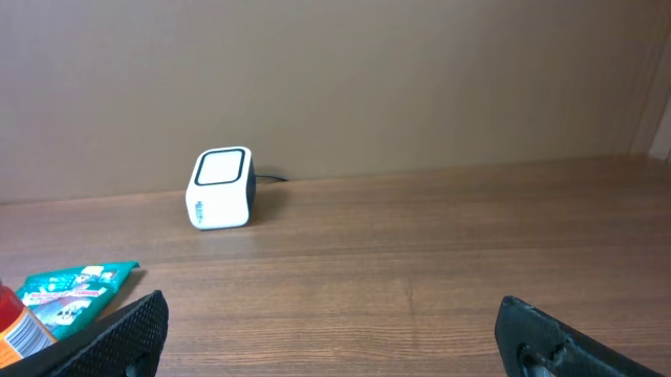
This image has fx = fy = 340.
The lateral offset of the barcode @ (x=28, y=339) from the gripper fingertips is 19.0 centimeters left.
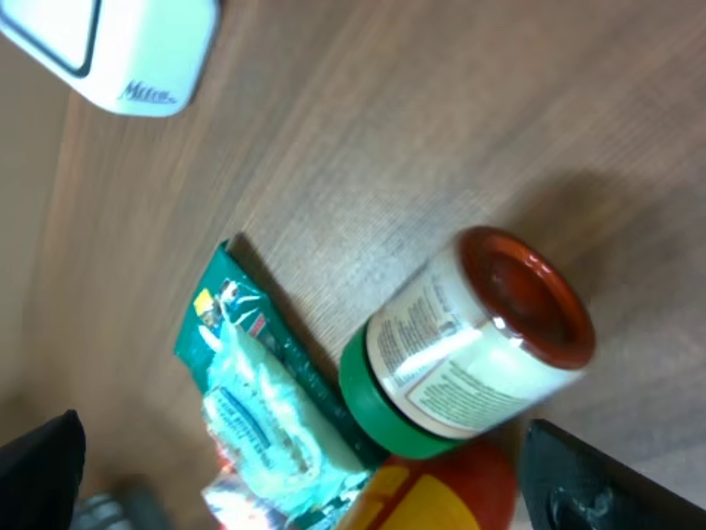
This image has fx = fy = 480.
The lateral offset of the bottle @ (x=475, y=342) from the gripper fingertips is 5.7 centimeters right.
